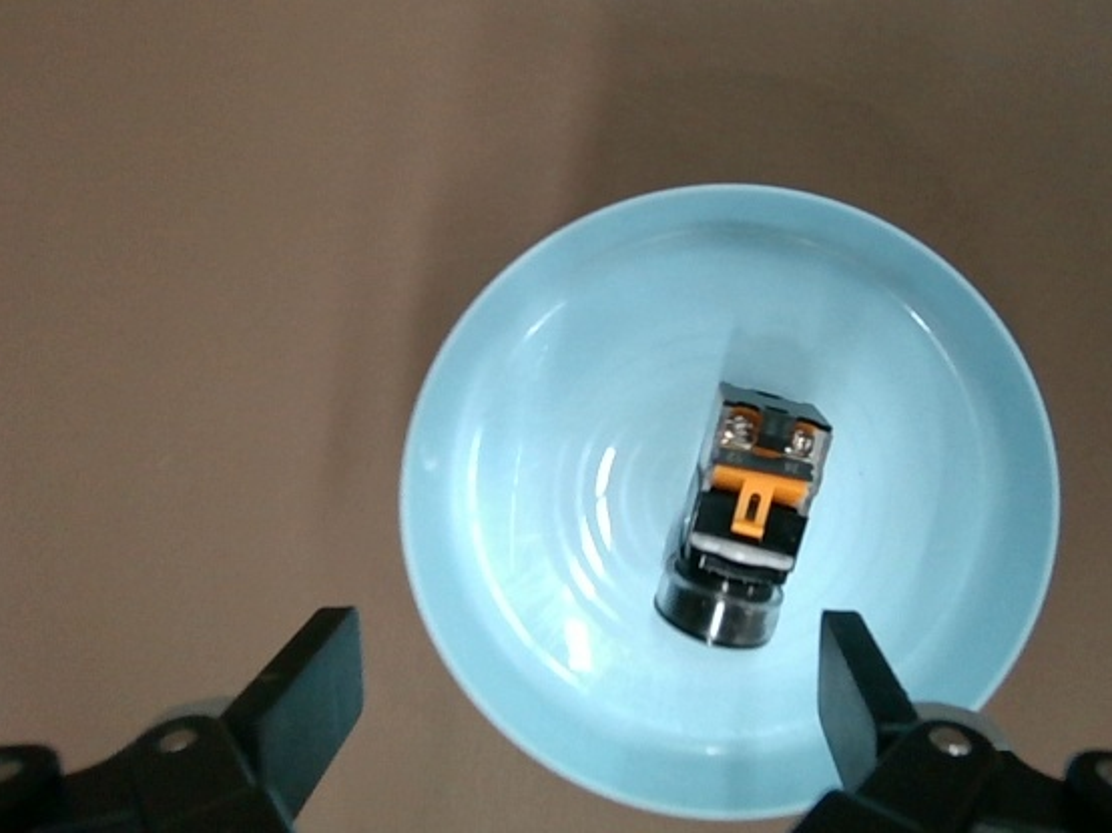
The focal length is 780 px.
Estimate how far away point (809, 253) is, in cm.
22.1
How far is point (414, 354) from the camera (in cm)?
24.0
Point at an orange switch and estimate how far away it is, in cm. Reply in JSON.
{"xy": [747, 516], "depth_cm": 20.4}
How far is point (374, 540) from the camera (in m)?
0.25
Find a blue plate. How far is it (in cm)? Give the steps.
Location: (514, 472)
Edges: (443, 657), (1006, 332)
Size in the image = √((1006 - 443)² + (657 - 332)²) = 650 px
Physical size ≈ 18.4 cm
Depth = focal length × physical size / size in the image = 780 × 18.4 / 650 = 22.1 cm
